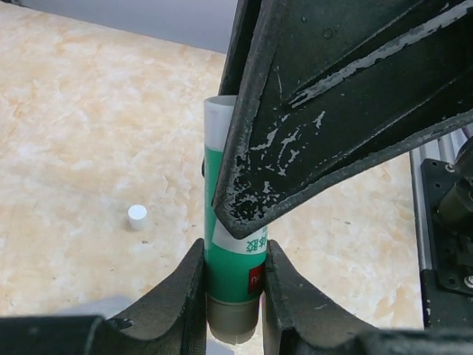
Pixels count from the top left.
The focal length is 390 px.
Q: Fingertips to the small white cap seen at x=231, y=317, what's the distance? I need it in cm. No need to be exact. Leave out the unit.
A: 3
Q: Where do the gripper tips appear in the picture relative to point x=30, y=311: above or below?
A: above
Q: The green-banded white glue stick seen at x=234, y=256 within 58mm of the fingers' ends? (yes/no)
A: yes
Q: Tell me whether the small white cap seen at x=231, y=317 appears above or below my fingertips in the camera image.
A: below
